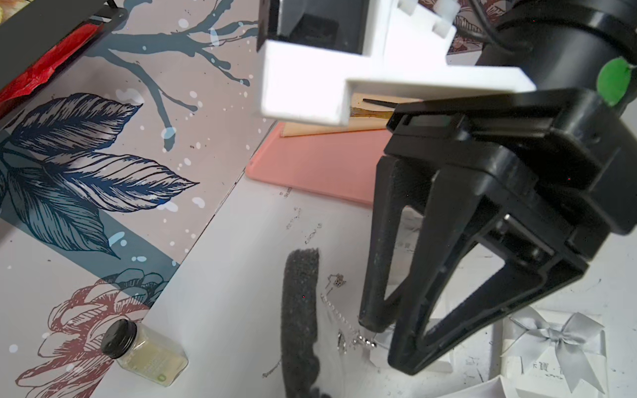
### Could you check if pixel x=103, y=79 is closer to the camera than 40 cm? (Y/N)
N

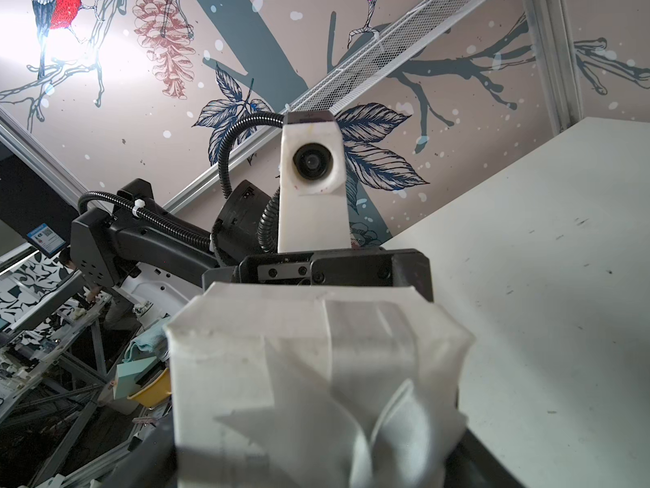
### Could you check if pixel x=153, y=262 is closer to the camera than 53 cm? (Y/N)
Y

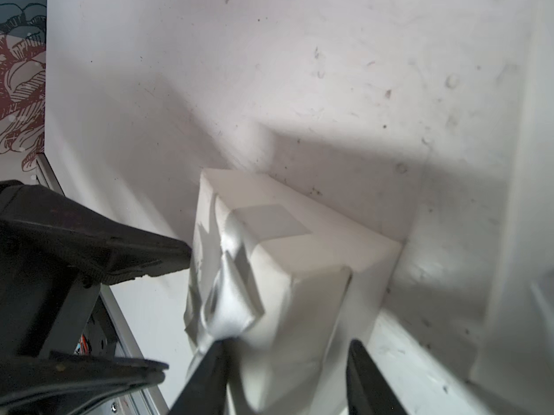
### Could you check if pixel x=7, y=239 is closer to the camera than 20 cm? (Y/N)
Y

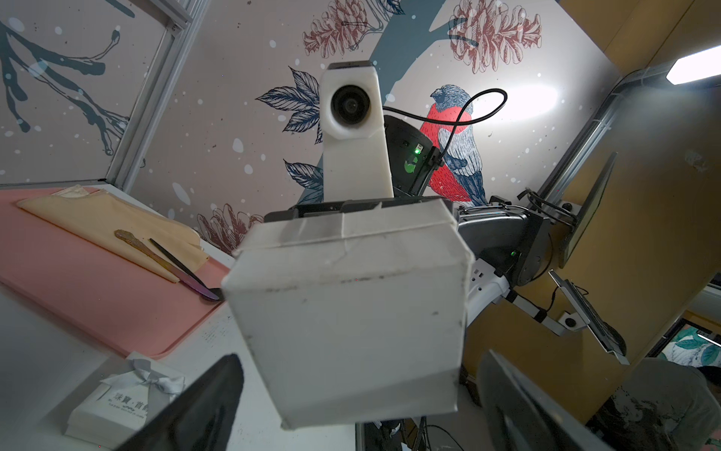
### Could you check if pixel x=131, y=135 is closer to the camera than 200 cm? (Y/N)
Y

